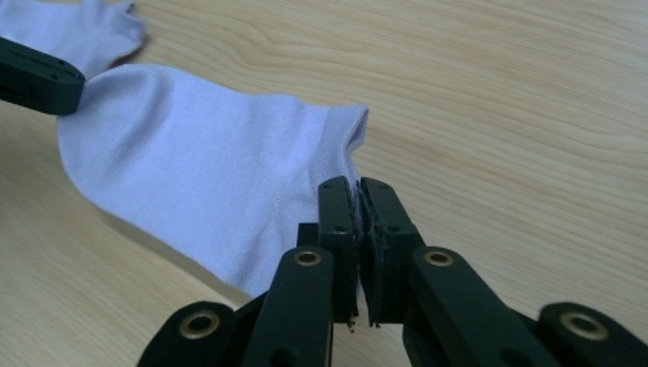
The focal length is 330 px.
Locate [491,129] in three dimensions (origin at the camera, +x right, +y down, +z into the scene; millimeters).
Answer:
(94, -30, 185)

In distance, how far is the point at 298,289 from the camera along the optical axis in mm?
61

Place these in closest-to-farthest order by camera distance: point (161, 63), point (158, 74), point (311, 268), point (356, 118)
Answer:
point (311, 268), point (356, 118), point (158, 74), point (161, 63)

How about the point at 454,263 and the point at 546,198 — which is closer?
the point at 454,263

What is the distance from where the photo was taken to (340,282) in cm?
7.6

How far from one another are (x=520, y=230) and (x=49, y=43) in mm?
369

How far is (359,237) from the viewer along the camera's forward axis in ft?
0.301

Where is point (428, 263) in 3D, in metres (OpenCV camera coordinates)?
(0.021, 0.016, 0.067)

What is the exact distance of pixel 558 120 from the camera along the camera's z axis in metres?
0.183

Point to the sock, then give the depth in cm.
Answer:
[207,167], 16.0 cm

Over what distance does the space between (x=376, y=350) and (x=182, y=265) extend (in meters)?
0.103

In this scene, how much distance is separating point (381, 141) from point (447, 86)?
57mm

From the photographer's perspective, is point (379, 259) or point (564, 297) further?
point (564, 297)

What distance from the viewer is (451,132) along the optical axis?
0.615 feet

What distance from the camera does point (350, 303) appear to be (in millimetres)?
76

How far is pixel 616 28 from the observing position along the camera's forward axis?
0.686 feet

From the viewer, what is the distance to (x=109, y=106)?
17.6 centimetres

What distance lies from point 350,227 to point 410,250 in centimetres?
1.4
